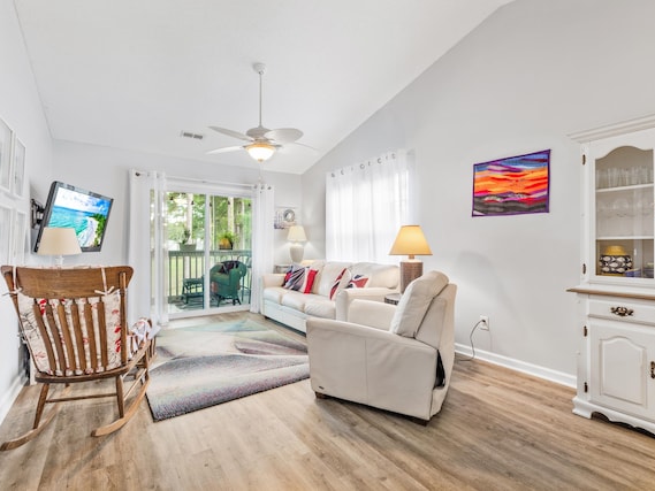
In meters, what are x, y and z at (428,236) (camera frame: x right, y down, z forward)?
(1.13, -0.10, 3.82)

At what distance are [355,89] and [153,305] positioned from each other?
3842 millimetres

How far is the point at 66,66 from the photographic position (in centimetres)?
296

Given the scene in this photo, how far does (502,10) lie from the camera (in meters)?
3.13

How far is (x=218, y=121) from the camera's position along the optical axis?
411 cm

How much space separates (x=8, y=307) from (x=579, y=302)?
408cm

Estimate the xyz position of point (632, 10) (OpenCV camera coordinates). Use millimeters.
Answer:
(2169, -1675, 2487)

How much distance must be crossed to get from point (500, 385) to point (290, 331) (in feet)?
7.91

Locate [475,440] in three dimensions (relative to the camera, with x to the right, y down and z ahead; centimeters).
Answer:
(85, 113, 197)

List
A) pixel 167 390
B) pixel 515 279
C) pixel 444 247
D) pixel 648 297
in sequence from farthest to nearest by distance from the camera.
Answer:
1. pixel 444 247
2. pixel 515 279
3. pixel 167 390
4. pixel 648 297

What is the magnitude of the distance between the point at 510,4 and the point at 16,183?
4.38 metres

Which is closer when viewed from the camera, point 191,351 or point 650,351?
point 650,351

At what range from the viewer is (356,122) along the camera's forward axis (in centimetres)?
468

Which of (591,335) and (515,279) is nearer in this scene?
(591,335)

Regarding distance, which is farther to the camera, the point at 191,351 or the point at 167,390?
the point at 191,351

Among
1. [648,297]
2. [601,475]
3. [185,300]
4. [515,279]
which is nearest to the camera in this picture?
[601,475]

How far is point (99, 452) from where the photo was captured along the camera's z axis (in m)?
1.78

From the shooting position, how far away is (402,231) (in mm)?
3375

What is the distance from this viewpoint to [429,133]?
3781 mm

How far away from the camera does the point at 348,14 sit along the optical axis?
290cm

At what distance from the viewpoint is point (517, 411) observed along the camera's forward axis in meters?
2.34

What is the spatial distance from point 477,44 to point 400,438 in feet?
11.6

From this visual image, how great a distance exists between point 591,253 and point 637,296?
0.36m
